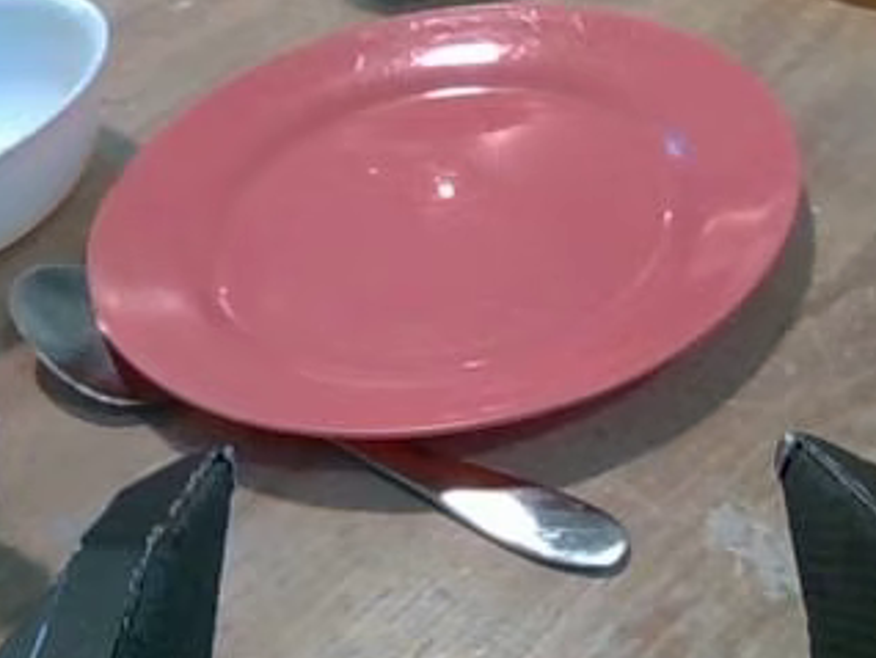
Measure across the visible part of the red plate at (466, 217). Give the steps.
Real span ≈ 20.7 cm
Opposite edges: (95, 285), (797, 158)
Apparent span = √((797 - 95)² + (285 - 158)²) = 713 px
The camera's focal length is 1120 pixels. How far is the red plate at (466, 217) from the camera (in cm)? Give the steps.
Depth = focal length × real span / apparent span = 1120 × 20.7 / 713 = 32.5 cm
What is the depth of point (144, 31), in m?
0.505
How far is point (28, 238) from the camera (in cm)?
38.4
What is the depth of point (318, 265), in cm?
33.9
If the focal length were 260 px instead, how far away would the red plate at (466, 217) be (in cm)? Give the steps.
Depth = focal length × real span / apparent span = 260 × 20.7 / 713 = 7.5 cm
